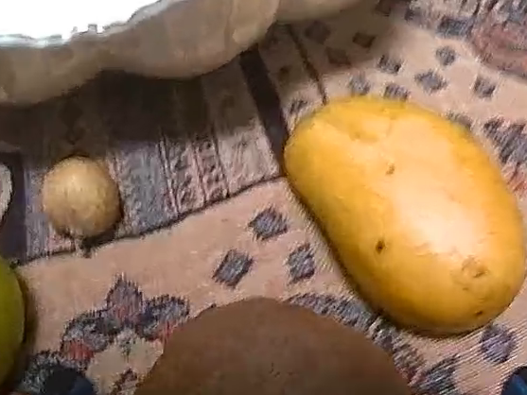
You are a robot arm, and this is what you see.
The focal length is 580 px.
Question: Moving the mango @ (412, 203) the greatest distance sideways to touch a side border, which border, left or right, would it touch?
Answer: left

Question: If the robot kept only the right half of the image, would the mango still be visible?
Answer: yes

